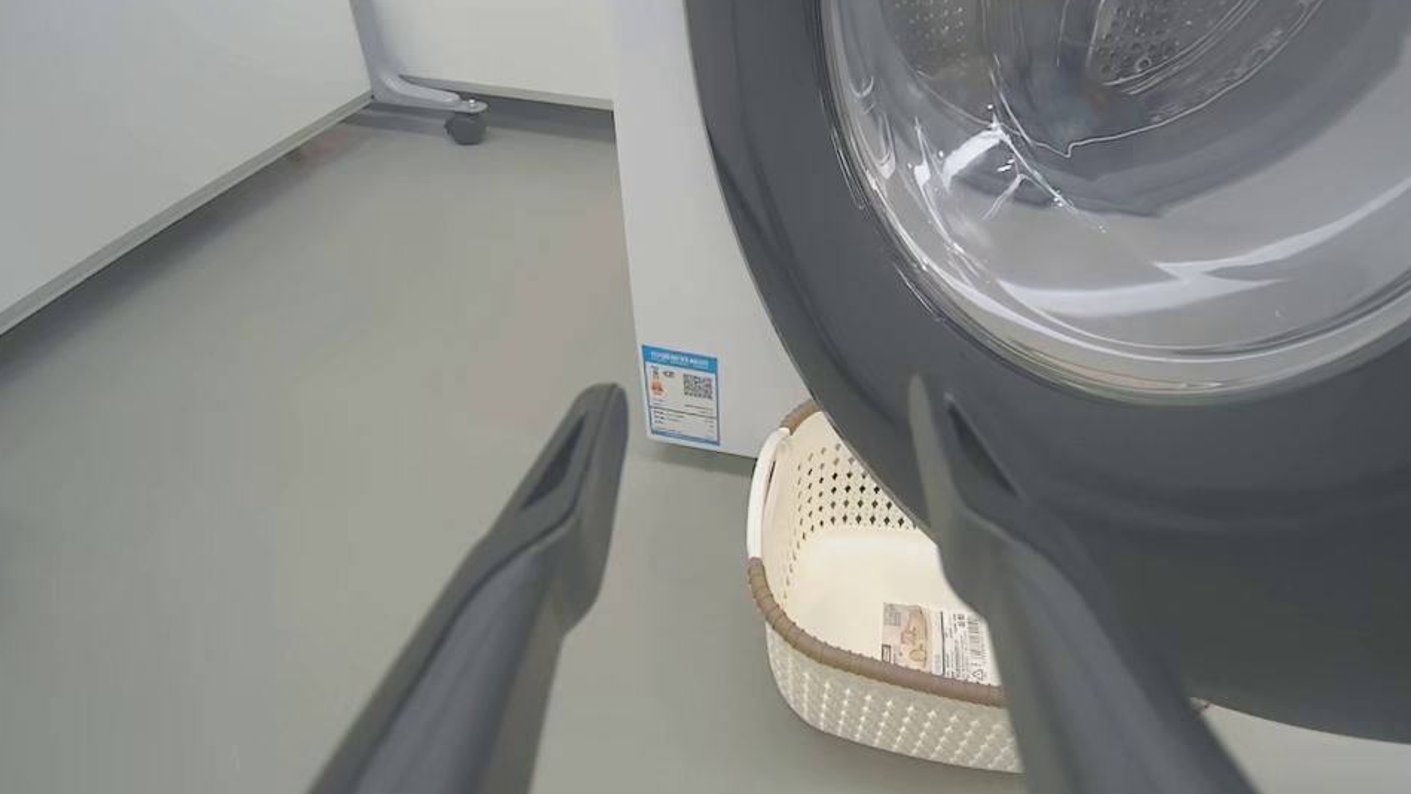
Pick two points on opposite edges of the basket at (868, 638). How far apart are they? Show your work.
Physical size ≈ 20.3 cm
Edge pixels: (757, 460), (948, 765)
Apparent size = √((948 − 757)² + (765 − 460)²) = 360 px
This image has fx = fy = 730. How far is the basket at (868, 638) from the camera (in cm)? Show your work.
Distance from the camera = focal length × physical size ÷ apparent size = 730 × 20.3 ÷ 360 = 41.2 cm
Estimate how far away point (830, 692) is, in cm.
39.7
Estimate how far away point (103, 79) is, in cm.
68.4
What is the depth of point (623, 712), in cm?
44.1
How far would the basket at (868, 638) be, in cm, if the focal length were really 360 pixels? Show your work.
Distance from the camera = focal length × physical size ÷ apparent size = 360 × 20.3 ÷ 360 = 20.3 cm
